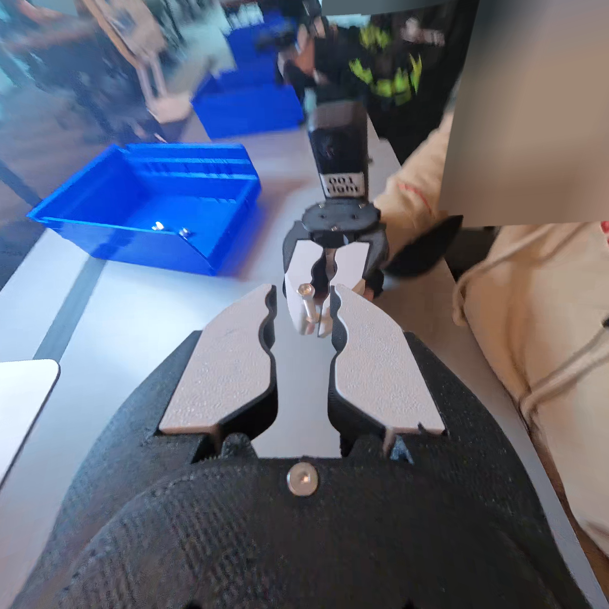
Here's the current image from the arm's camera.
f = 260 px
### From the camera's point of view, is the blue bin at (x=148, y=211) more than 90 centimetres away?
No.

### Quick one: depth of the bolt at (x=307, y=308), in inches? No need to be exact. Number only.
7

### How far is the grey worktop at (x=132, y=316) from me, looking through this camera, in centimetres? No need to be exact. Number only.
39

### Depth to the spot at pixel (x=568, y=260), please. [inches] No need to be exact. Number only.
9

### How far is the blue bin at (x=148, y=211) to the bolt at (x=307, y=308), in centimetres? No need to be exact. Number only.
52

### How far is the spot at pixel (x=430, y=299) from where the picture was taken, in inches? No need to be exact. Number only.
13

